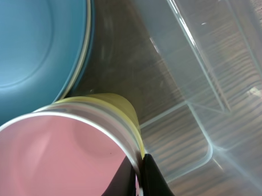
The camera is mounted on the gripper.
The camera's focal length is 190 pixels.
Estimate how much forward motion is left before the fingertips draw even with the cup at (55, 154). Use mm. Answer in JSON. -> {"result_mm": 30}
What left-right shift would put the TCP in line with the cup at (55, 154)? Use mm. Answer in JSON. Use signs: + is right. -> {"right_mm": -60}
